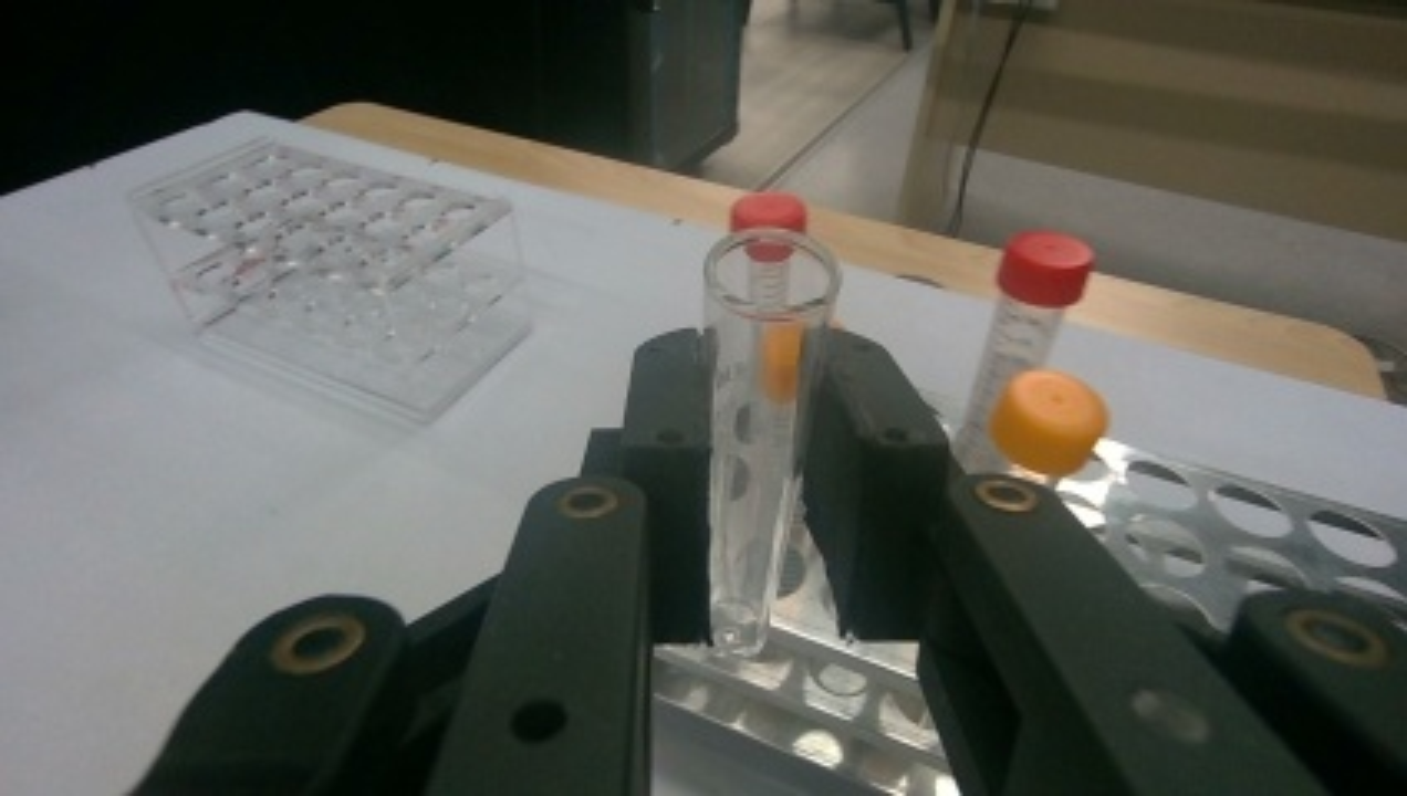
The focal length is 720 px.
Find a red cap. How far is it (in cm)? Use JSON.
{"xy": [1046, 257], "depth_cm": 17.5}
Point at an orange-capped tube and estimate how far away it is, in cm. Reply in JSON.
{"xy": [1046, 426], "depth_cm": 14.0}
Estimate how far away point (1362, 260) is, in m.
1.861
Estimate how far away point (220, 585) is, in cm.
25.5
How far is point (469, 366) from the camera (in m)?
0.338
